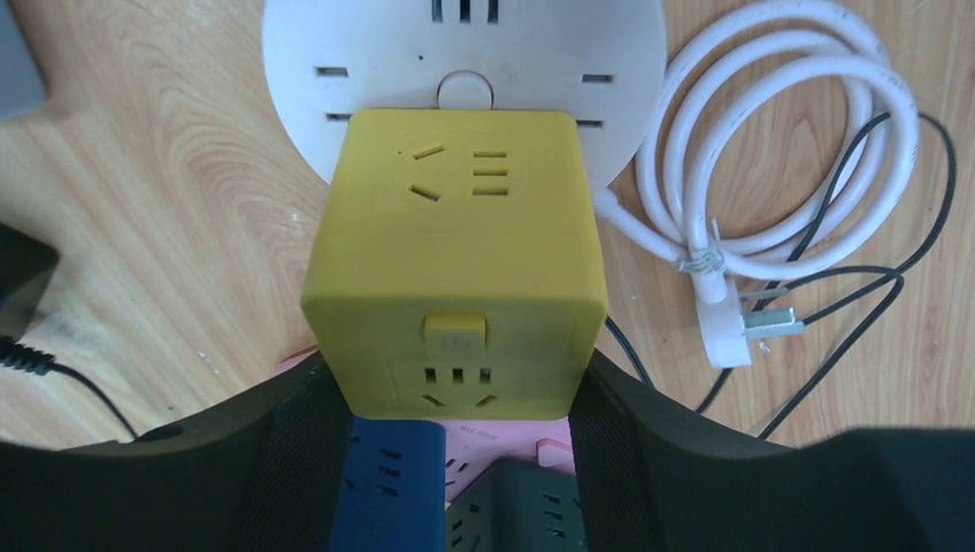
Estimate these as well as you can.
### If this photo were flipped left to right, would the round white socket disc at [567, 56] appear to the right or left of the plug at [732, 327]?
right

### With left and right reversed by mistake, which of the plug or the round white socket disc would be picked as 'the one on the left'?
the plug

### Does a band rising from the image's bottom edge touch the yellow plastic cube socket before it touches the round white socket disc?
yes

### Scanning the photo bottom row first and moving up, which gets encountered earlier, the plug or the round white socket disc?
the plug

